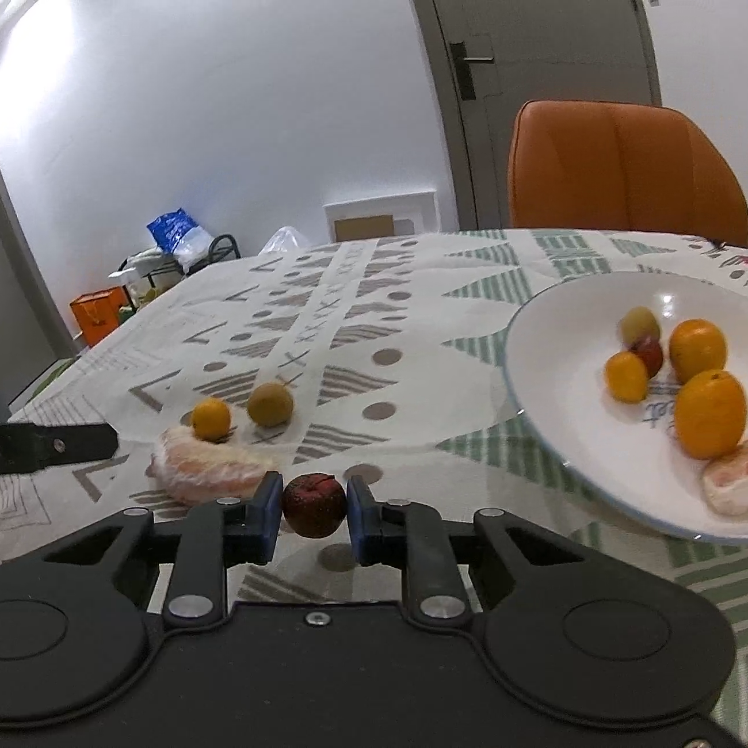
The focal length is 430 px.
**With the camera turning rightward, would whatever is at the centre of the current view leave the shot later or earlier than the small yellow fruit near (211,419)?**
later

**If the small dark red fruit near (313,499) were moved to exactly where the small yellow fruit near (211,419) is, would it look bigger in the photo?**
no

